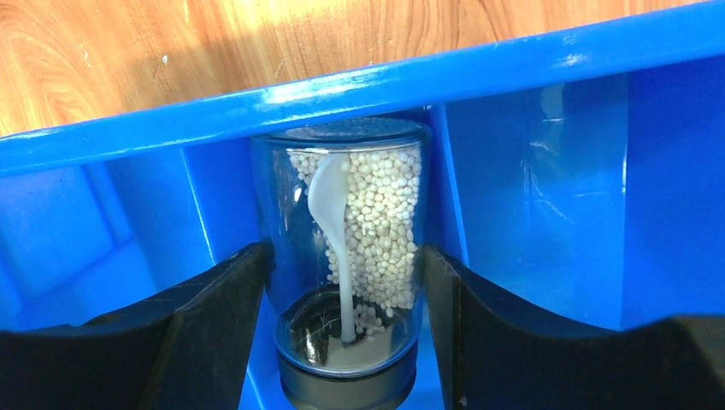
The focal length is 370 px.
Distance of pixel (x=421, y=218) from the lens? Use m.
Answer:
0.13 metres
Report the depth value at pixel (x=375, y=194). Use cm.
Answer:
12 centimetres
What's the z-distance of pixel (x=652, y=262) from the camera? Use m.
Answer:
0.15 metres
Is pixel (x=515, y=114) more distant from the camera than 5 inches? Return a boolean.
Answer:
true
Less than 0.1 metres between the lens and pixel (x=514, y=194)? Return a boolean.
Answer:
false
